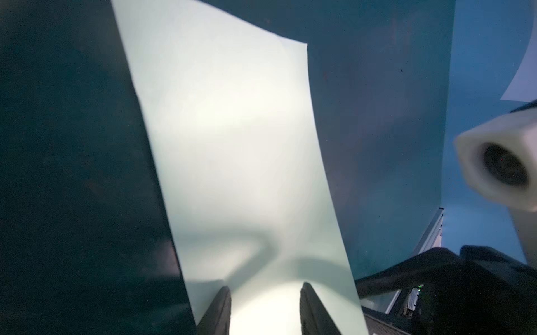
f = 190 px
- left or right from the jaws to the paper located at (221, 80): left
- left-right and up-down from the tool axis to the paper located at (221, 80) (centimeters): left: 2 / up: 9
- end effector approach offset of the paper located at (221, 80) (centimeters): 3
